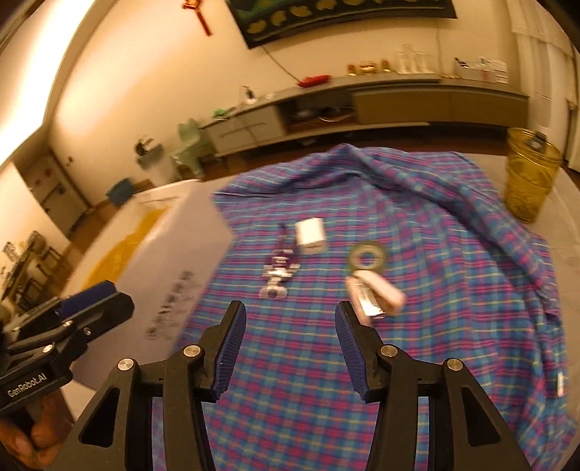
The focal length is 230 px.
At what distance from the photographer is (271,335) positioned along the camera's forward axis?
9.32 inches

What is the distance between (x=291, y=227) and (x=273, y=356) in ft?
0.626

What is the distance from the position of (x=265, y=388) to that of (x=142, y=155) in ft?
8.658

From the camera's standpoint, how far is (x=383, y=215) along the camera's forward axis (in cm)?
29.4

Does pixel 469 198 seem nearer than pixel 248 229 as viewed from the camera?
Yes

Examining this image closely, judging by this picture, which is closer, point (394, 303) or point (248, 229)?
point (394, 303)

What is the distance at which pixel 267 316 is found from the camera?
0.841 ft

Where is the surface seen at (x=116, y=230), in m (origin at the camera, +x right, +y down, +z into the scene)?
(-0.346, -0.014, 0.370)

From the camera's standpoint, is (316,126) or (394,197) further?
(316,126)

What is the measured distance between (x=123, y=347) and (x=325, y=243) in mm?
286

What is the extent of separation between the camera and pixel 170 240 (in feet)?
0.854

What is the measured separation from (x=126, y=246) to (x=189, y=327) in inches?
9.82

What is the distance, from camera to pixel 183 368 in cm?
6.2

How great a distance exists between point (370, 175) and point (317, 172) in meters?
0.090

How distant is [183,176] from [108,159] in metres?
1.770

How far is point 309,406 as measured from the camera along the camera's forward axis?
0.557 feet

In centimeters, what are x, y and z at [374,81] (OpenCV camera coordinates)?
(47.1, -87.4, 103.8)

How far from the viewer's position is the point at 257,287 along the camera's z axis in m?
0.293

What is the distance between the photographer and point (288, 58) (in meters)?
1.320

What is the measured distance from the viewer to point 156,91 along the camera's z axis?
1691mm

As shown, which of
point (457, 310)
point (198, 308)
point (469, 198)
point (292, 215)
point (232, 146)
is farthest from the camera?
point (232, 146)

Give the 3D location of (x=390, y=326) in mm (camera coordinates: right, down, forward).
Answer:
(98, 88, 198)

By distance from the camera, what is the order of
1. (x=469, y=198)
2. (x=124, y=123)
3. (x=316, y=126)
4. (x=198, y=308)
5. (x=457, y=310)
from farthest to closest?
(x=124, y=123), (x=316, y=126), (x=198, y=308), (x=469, y=198), (x=457, y=310)
